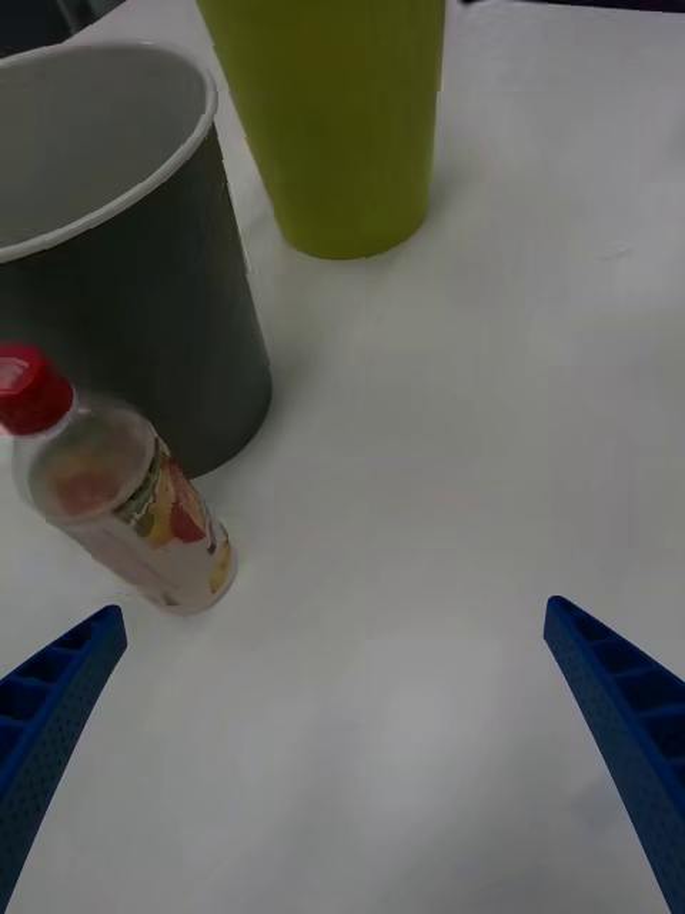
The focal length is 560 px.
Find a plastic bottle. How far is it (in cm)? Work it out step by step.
Location: (117, 500)
Endpoints: (64, 530), (148, 422)
Size in the image = √((148 - 64)² + (530 - 422)²) = 137 px
Real size ≈ 6.5 cm
Distance = focal length × real size / size in the image = 560 × 6.5 / 137 = 26.6 cm
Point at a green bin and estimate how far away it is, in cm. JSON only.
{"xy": [330, 114], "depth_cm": 42.0}
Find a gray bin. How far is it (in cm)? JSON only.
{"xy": [120, 273], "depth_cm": 26.4}
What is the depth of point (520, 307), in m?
0.48
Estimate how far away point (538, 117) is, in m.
0.61
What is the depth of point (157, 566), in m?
0.32
